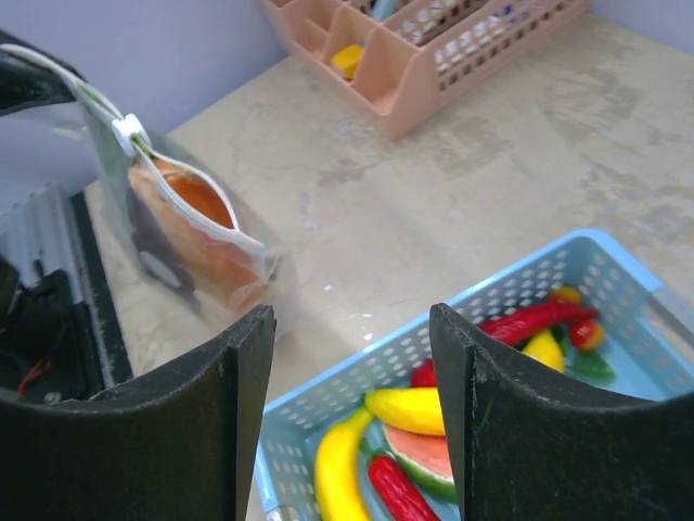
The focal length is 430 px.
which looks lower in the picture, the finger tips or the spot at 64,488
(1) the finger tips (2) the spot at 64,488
(2) the spot at 64,488
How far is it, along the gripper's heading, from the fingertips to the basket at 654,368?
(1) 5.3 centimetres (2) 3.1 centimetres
(1) 5.3 centimetres
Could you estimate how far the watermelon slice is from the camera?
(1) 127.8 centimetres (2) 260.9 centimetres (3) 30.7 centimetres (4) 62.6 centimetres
(3) 30.7 centimetres
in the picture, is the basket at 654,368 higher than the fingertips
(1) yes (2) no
(2) no
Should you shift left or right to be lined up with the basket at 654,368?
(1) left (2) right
(2) right
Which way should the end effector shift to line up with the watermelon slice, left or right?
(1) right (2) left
(1) right
